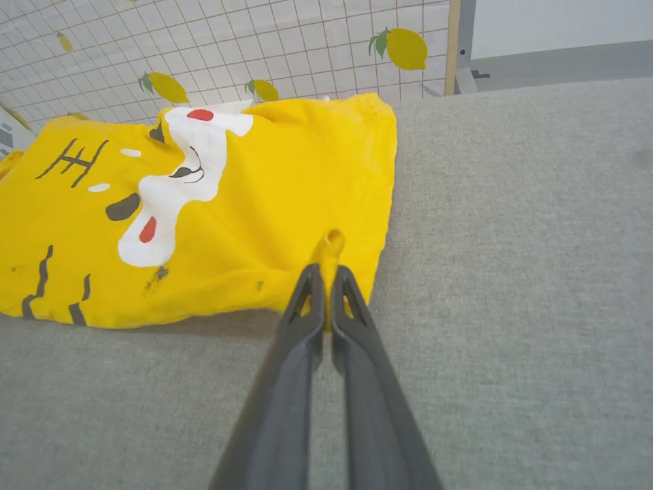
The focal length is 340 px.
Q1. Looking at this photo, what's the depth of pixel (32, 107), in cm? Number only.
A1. 93.2

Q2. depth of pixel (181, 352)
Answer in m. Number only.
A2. 0.179

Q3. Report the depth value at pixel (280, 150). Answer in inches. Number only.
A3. 9.4

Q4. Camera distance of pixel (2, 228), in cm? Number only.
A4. 26.0

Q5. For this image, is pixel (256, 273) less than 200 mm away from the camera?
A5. yes

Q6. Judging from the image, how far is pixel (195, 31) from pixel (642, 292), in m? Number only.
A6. 0.858

